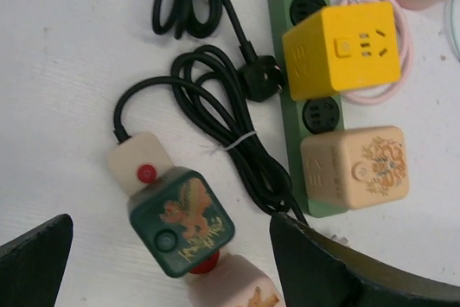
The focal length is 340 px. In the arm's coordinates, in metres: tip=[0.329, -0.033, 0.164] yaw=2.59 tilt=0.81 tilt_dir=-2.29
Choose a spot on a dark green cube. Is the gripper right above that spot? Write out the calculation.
Dark green cube: pixel (178, 218)
Going straight down, the gripper lands at: (158, 194)
Gap right in the image ≈ 0.013 m
Gap up in the image ≈ -0.015 m
Image right, in the arm's axes = (cos(yaw), sin(yaw)) = (cos(2.59), sin(2.59)) = (-0.852, 0.524)
Image up, in the arm's axes = (-sin(yaw), cos(yaw)) = (-0.524, -0.852)
Move = gap right × image right + gap up × image up = 0.013 × (-0.852, 0.524) + (-0.015) × (-0.524, -0.852) = (-0.003, 0.020) m
Target = tip + move = (0.329, -0.033) + (-0.003, 0.020) = (0.326, -0.013) m
Length of the move = √((-0.003)² + 0.020²) = 0.02022 m
Lined up (within 0.02 m)? 0.02022 ≥ 0.02, so no
